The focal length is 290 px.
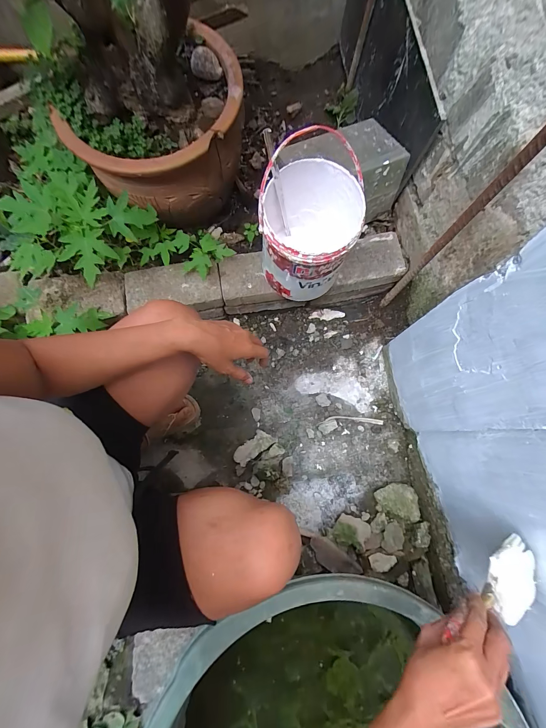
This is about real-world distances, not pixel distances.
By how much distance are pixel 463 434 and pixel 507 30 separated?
62.5cm

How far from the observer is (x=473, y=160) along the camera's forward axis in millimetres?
496

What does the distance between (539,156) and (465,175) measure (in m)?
0.128

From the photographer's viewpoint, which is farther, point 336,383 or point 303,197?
point 336,383

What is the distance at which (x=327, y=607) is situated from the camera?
559 mm

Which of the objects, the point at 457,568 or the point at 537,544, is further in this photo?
the point at 457,568

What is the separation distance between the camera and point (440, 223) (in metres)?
0.597

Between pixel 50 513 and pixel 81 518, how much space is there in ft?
0.092

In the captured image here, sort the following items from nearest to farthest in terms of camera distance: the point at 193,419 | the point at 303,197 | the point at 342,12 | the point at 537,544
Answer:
the point at 537,544, the point at 303,197, the point at 193,419, the point at 342,12

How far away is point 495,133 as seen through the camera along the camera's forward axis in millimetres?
451

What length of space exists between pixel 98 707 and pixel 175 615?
449 millimetres

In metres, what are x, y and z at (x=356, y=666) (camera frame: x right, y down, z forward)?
(0.152, 0.550, 0.526)

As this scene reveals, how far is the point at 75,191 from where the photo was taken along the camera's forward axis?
1.832ft

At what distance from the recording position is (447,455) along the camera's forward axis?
0.557 metres

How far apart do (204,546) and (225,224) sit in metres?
0.727

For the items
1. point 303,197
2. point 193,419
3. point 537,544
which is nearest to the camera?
point 537,544

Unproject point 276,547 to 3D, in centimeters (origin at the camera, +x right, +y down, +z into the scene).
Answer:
(0.4, 20.9, 32.8)

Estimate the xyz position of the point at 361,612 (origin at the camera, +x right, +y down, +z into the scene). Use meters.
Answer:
(0.173, 0.486, 0.564)

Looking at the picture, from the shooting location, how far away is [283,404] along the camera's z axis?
0.746 m

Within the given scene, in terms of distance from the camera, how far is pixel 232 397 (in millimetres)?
747

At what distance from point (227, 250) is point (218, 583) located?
1.866 ft

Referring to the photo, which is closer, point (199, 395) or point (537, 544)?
point (537, 544)

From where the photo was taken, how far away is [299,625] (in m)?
0.577
